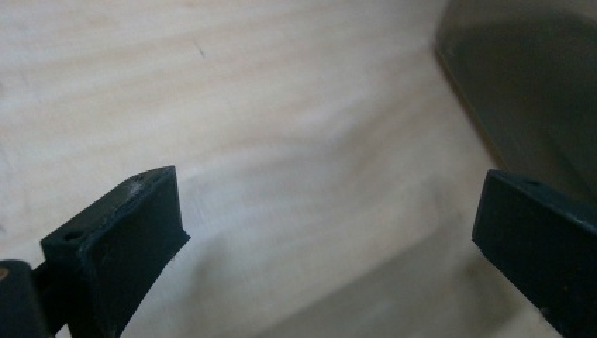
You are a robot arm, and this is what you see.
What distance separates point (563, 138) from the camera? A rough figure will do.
5 in

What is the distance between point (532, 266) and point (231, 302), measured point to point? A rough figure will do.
3 in

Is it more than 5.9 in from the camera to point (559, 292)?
no

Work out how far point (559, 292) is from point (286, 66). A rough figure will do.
5 in

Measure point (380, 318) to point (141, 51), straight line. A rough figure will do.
6 in

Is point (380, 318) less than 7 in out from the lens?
yes

